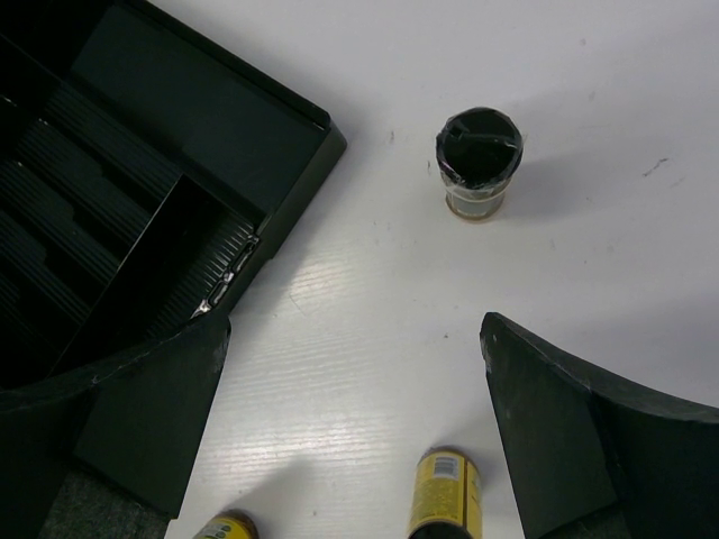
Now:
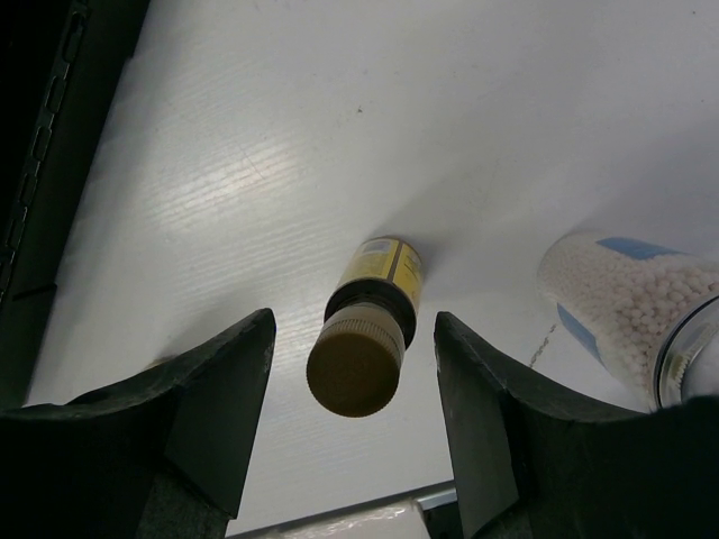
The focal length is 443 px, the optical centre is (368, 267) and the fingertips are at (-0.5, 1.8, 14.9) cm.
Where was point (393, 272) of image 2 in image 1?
[466, 514]
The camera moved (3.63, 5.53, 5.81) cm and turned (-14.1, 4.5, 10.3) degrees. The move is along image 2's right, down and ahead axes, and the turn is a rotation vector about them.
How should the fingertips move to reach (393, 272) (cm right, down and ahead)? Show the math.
Match in image 1: (466, 514)
Lens distortion: small
Corrected for the turn = (466, 514) rotated by (14.1, -4.5, -10.3) degrees = (452, 368)
Shift in y = 368 − 272 = 96 px
Pixels from centre = 368 − 267 = 101 px
Depth = (focal length × move down − pixels from centre × move ahead) / shift = (443 × 5.53 − 101 × 5.81) / 96 = (2449.79 − 586.81) / 96 = 1862.98 / 96 = 19.4 cm
Right of the camera = (x − centre x) × depth / focal length = (393 − 368) × 19.4 / 443 = 1.1 cm
Down from the camera = (y − centre y) × depth / focal length = (272 − 267) × 19.4 / 443 = 0.2 cm
Offset = (right, down, depth) − fingertips = (1.1, 0.2, 19.4) − (-0.5, 1.8, 14.9) = (1.6, -1.6, 4.5) cm
Between the fingers? no
